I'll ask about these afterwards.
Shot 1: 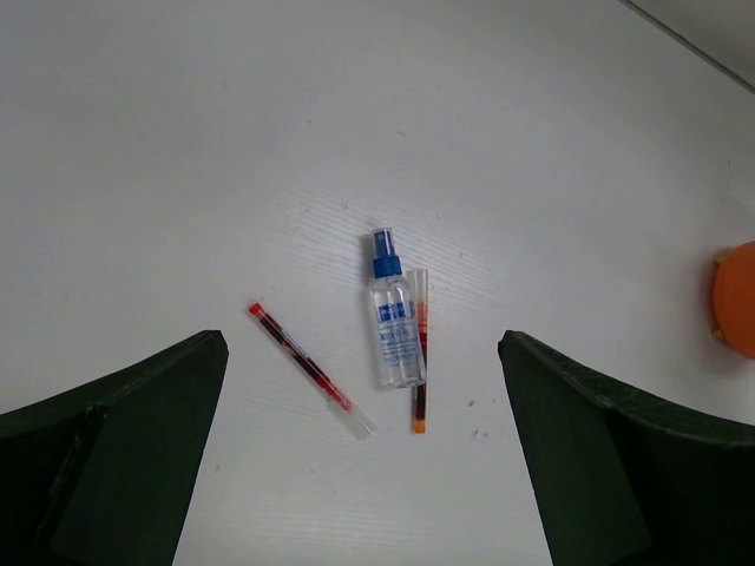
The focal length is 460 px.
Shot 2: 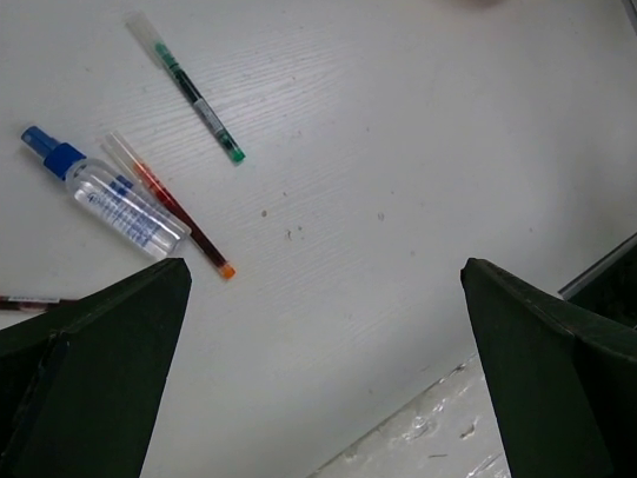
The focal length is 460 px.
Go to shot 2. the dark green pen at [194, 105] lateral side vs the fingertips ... Left.
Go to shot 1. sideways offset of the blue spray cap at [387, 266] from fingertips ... Right by 0.012 meters.
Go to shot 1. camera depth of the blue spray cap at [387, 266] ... 0.374 meters.
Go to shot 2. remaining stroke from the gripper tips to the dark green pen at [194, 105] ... 0.224 meters.
